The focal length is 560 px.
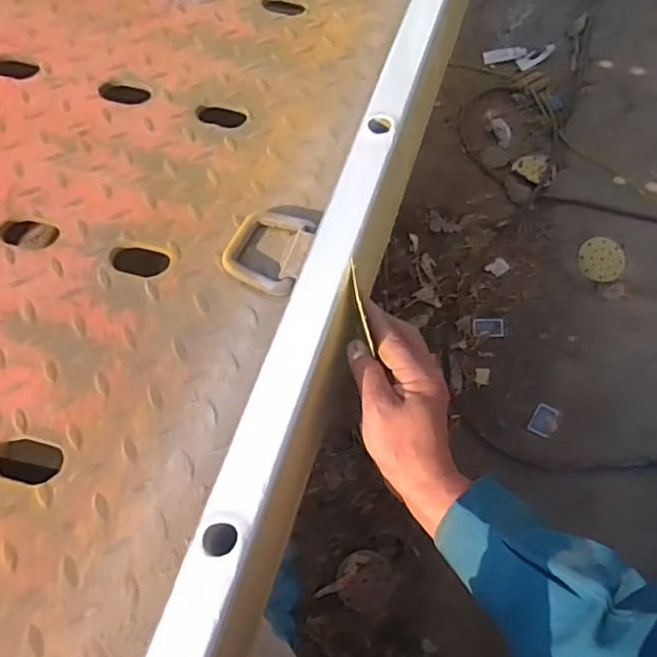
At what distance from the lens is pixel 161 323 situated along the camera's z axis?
52.3cm

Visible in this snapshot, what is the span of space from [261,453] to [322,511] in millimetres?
1119

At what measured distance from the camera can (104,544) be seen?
1.397ft

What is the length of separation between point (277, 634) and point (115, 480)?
103.3 centimetres

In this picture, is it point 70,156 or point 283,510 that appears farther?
point 70,156

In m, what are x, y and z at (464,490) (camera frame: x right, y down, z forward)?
(0.109, 0.130, 0.424)

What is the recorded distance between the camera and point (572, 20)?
217.9cm

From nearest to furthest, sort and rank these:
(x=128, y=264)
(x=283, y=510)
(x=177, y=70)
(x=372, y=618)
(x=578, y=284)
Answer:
1. (x=283, y=510)
2. (x=128, y=264)
3. (x=177, y=70)
4. (x=372, y=618)
5. (x=578, y=284)

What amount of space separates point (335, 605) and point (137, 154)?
3.609ft

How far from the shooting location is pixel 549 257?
1743mm

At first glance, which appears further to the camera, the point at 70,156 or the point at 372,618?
the point at 372,618

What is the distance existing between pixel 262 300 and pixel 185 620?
27.3 cm

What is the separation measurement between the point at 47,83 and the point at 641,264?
1572 millimetres

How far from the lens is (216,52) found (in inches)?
28.04

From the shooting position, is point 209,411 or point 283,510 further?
point 209,411

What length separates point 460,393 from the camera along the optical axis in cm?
151.2

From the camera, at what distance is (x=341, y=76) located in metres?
0.677

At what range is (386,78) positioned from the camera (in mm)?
603

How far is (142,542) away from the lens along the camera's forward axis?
42.5 centimetres

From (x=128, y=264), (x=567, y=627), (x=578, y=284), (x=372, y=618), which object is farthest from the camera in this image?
(x=578, y=284)

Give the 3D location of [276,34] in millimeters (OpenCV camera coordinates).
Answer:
(-53, -341, 725)

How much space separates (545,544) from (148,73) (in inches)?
25.25

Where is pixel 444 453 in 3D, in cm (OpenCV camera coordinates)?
(9.6, 10.3, 43.9)
